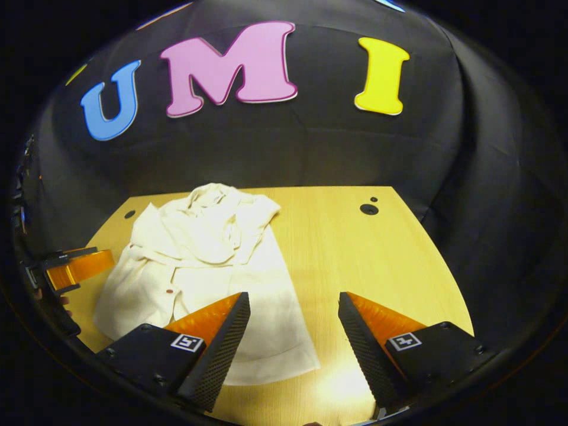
Estimate how far from the lens the point at [143, 226] is. Measure in cm. A rough figure will do. Digits only.
39
Which one's nearer, the point at [427, 163] or the point at [210, 244]?
point at [210, 244]
I'd like to know how much farther the point at [409, 99] is than the point at [413, 296] from where the camera is. Measure in cm. A rough figure will do. Digits only.
11
Estimate, in the real 3D scene, the distance from the point at [427, 163] to the point at [203, 330]. Measure in cm. A rough figure will do. Digits only.
76
